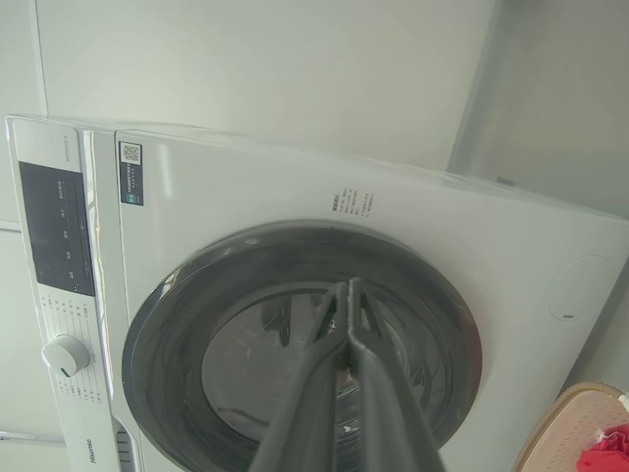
- How much distance separates the camera from point column 224, row 353? A rough figure will do.
- 45 centimetres
- Distance, point column 224, row 353 to point column 99, row 328? A rough figure will do.
- 19 centimetres
- Which lies at a shorter distance from the camera: point column 452, row 364 or point column 99, row 328?
- Point column 452, row 364
- distance from camera to point column 538, row 356? A rough figure will do.
- 47 centimetres
- which one is more distant point column 224, row 305 or point column 241, row 446
- Point column 241, row 446
- Estimate depth: point column 171, row 170. A rough figure will do.
- 40 centimetres
- Length of the straight line joining point column 538, row 356 and point column 241, row 446? A rough figure will do.
- 49 centimetres
